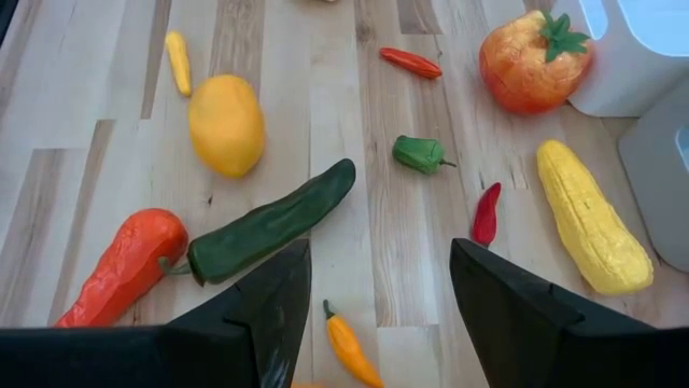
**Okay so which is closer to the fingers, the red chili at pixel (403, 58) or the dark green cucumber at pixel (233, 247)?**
The dark green cucumber

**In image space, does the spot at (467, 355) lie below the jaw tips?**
Yes

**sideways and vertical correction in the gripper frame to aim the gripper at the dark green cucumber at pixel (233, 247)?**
Left by 3.3 inches; down by 2.1 inches

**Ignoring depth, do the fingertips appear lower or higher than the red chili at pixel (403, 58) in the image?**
Lower

